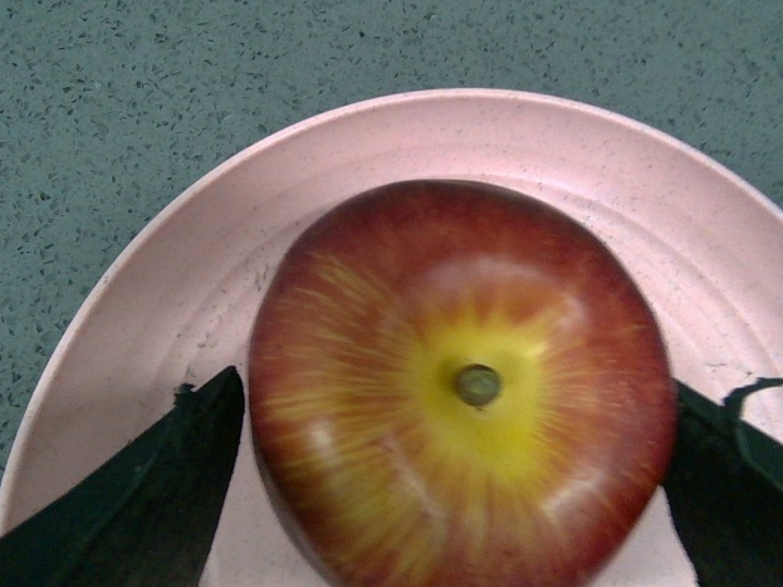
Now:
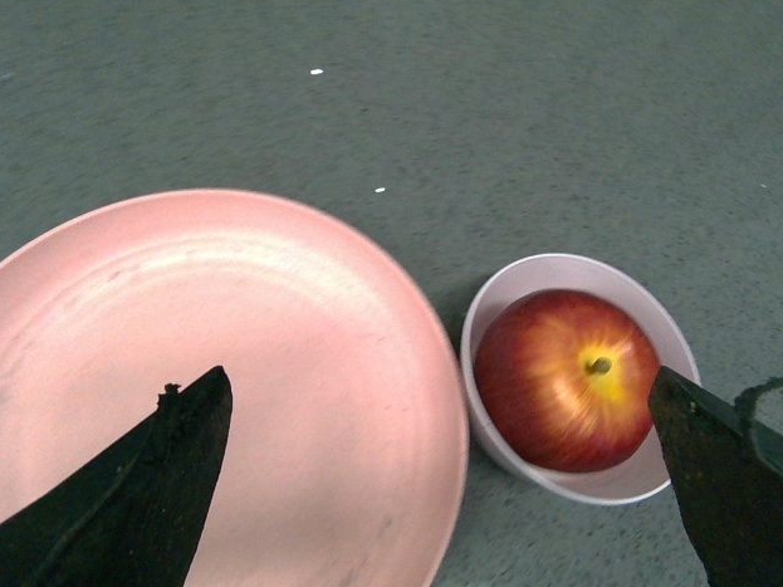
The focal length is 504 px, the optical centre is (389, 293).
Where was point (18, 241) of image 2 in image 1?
[179, 165]
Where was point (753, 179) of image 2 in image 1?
out of view
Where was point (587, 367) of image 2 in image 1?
moved
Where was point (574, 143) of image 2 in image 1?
out of view
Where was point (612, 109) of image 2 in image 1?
out of view
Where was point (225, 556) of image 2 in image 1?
out of view
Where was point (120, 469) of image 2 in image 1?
on the gripper
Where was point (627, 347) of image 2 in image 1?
moved
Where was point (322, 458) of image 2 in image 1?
out of view
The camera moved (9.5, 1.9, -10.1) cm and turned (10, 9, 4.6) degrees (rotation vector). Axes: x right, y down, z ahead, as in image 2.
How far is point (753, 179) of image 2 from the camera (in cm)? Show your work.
Same point in image 1: out of view, so can't triangulate
Estimated depth ≈ 39.5 cm
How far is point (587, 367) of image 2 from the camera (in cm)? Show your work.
Same point in image 1: it moved, so can't triangulate
Estimated depth ≈ 20.1 cm
